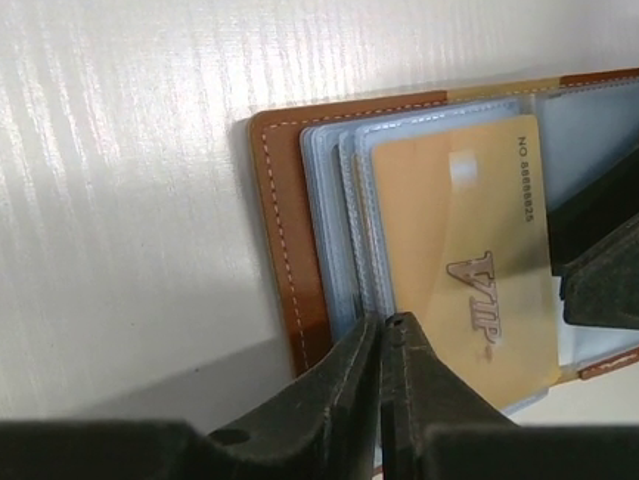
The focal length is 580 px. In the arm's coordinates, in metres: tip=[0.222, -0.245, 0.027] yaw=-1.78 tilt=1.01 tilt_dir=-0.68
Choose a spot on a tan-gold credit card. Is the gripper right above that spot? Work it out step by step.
Tan-gold credit card: pixel (462, 203)
Going straight down, the gripper lands at: (380, 326)
Error right in the picture ≈ 0.026 m
Error up in the picture ≈ 0.032 m
Picture right, in the arm's axes = (cos(yaw), sin(yaw)) = (cos(-1.78), sin(-1.78)) = (-0.208, -0.978)
Picture up, in the arm's axes = (-sin(yaw), cos(yaw)) = (0.978, -0.208)
Move = error right × picture right + error up × picture up = 0.026 × (-0.208, -0.978) + 0.032 × (0.978, -0.208) = (0.026, -0.032) m
Goal = tip + move = (0.222, -0.245) + (0.026, -0.032) = (0.248, -0.277) m
Length of the move = √(0.026² + (-0.032)²) = 0.041 m
Lined up (within 0.02 m)? 0.041 ≥ 0.02, so no
